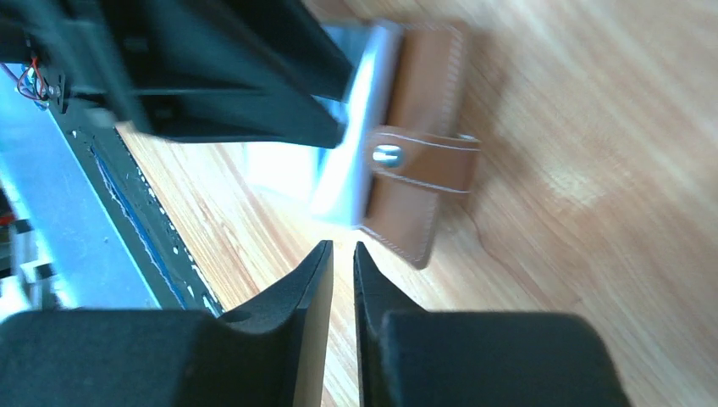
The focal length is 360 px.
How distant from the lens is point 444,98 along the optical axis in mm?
140

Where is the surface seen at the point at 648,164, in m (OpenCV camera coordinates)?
(0.102, -0.013, 0.126)

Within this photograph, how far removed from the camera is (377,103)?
5.92 inches

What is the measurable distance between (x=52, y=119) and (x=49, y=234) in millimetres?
285

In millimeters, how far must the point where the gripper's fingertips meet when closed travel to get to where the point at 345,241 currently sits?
74

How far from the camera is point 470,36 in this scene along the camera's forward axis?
150 mm

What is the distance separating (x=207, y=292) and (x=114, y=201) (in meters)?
0.179

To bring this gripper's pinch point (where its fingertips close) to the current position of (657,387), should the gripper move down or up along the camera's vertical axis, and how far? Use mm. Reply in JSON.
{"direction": "down", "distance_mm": 53}

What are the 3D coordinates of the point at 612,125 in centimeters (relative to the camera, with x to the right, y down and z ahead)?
(9.2, -2.7, 13.0)

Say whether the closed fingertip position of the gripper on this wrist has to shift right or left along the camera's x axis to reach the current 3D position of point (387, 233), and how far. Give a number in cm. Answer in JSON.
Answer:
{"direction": "right", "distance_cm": 2.0}

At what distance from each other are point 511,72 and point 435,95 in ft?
0.108

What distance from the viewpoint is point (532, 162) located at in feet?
0.488

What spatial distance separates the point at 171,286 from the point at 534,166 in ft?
1.236

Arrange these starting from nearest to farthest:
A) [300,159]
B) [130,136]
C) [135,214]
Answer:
1. [300,159]
2. [130,136]
3. [135,214]

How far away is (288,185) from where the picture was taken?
0.210 m

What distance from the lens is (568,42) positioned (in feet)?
0.430

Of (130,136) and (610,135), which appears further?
(130,136)

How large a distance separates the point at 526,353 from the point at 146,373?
0.106 feet

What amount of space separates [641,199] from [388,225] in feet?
0.316

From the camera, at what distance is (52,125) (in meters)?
0.491

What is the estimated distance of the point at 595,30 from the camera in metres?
0.126

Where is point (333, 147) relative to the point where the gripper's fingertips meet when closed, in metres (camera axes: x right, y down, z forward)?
(-0.004, -0.043, 0.007)

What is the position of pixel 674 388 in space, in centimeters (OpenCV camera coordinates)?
(12.2, 7.2, 13.9)

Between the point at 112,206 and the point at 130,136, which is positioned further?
the point at 112,206

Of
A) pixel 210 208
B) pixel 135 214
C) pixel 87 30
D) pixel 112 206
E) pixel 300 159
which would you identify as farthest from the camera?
pixel 112 206

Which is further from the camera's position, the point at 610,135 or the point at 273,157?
the point at 273,157

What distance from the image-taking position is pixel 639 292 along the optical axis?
138mm
